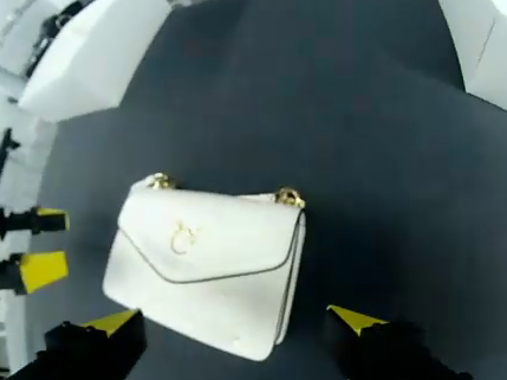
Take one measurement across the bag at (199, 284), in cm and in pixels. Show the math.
Real size ≈ 13.4 cm
Edge pixels: (187, 336), (221, 194)
Size in the image = √((221 − 187)² + (336 − 194)²) = 146 px
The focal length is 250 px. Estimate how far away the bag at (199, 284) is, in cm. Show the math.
Distance from the camera = focal length × real size ÷ size in the image = 250 × 13.4 ÷ 146 = 22.9 cm
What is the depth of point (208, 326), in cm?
20.3
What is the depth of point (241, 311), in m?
0.20
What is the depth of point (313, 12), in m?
0.29
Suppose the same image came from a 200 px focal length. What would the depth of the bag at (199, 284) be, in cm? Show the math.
Distance from the camera = focal length × real size ÷ size in the image = 200 × 13.4 ÷ 146 = 18.4 cm
